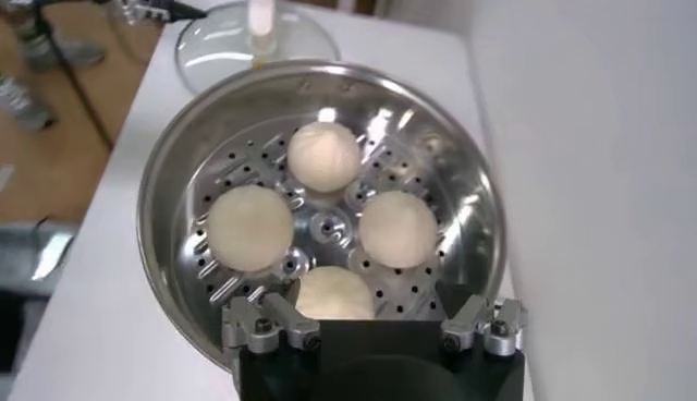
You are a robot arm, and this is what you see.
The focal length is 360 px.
the baozi at (248, 226) grip opening = 7 centimeters
the steamer at (163, 206) distance from viewpoint = 29 centimeters
depth at the baozi at (248, 226) = 29 centimeters
